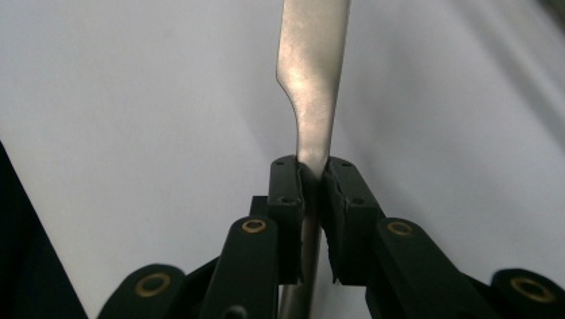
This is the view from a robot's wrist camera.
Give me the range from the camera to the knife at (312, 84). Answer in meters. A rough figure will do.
about 0.09 meters
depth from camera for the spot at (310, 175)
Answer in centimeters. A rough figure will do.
about 9 centimeters
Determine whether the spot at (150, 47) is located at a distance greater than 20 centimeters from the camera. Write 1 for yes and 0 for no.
0
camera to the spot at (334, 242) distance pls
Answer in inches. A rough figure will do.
about 3 inches
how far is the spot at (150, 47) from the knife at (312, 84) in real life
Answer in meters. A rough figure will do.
about 0.11 meters
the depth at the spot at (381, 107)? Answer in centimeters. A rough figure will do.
about 14 centimeters
